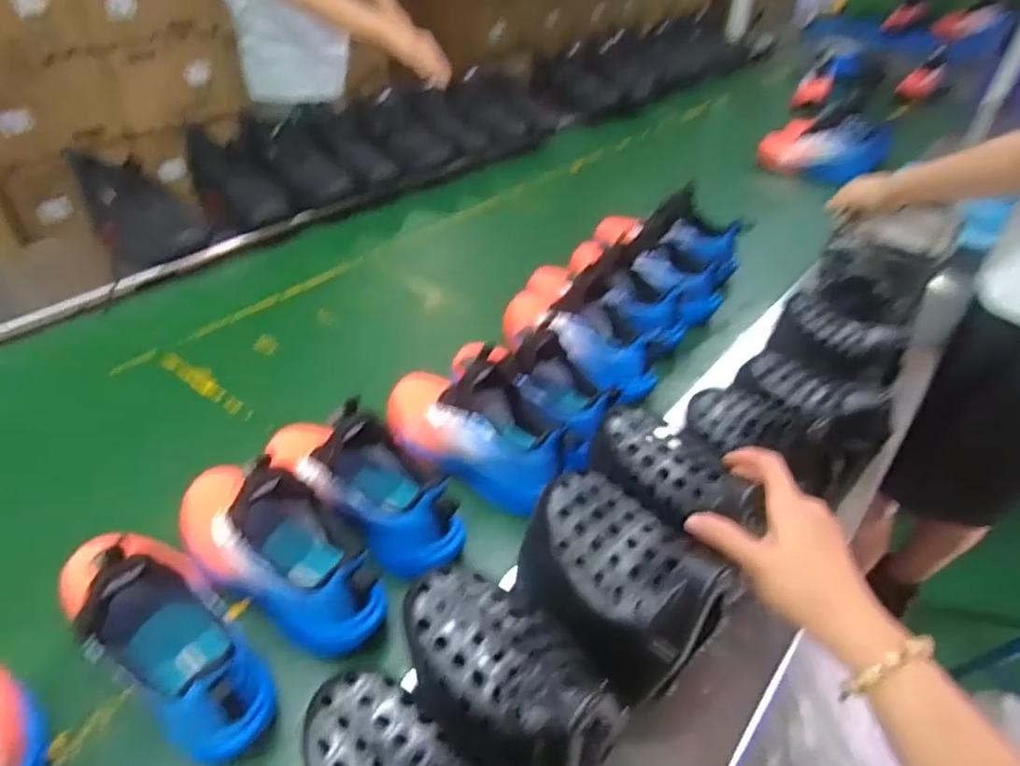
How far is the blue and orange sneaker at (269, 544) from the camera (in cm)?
55.0
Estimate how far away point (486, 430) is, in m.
0.64
